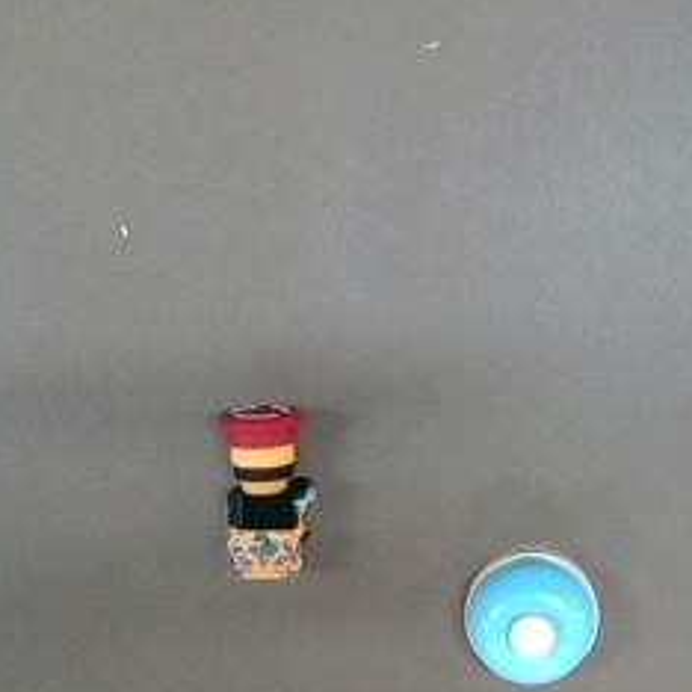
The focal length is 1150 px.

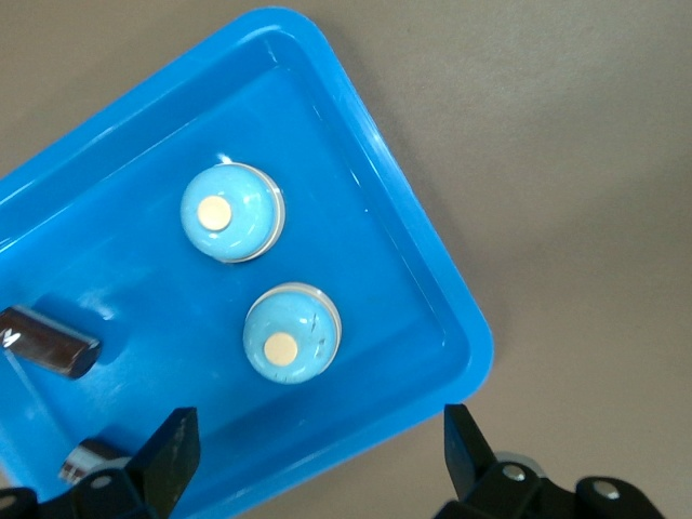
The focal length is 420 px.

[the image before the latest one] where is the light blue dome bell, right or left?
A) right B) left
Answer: A
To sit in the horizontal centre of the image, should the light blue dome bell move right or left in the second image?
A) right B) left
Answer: A
